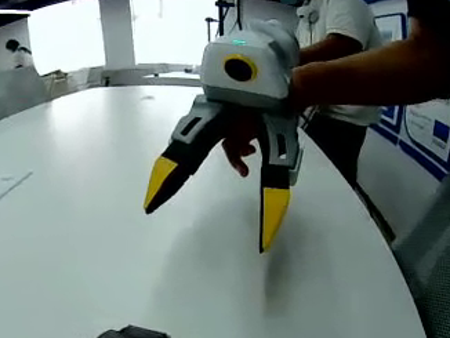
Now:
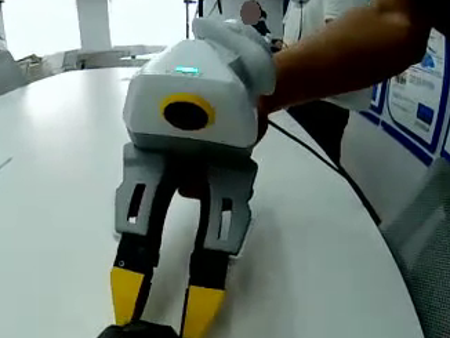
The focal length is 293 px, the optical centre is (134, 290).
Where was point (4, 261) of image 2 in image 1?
[22, 268]
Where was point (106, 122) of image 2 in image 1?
[131, 139]
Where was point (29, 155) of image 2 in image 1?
[51, 168]
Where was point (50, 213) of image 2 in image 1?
[69, 224]
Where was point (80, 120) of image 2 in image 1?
[102, 136]
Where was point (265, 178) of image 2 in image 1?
hidden
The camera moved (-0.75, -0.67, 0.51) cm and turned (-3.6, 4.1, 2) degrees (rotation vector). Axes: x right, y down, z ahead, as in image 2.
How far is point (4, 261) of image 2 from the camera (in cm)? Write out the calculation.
Same point in image 1: (22, 268)
Lens distortion: too large to triangulate
Depth by eye ≈ 25.6 cm
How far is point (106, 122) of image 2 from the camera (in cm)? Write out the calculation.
Same point in image 1: (131, 139)
Lens distortion: too large to triangulate
Depth by eye ≈ 52.4 cm
